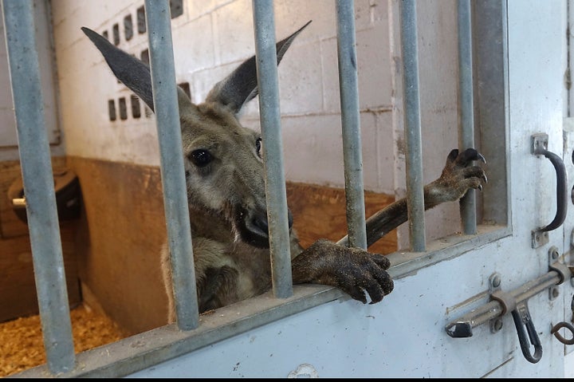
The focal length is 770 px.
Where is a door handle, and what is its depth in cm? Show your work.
Position in the image: (560, 189)
Edge pixels: (547, 134), (547, 242)
Span in pixels = 242 - 134 = 108 px
Actual span ~ 16.9 cm
Distance from the camera = focal length * actual span / span in pixels = 770 * 16.9 / 108 = 120.5 cm
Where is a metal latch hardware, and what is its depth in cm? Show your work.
Position in the image: (513, 306)
Edge pixels: (451, 336), (571, 273)
Span in pixels = sqrt((571 - 451)**2 + (336 - 273)**2) = 136 px
Actual span ~ 20.5 cm
Distance from the camera = focal length * actual span / span in pixels = 770 * 20.5 / 136 = 116.1 cm
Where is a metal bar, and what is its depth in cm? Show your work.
Position in the image: (498, 307)
Edge pixels: (448, 332), (559, 274)
Span in pixels = sqrt((559 - 448)**2 + (332 - 274)**2) = 125 px
Actual span ~ 18.6 cm
Distance from the camera = focal length * actual span / span in pixels = 770 * 18.6 / 125 = 114.6 cm
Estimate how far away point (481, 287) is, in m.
1.15
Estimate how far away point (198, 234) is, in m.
1.35
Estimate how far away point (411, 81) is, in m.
1.07
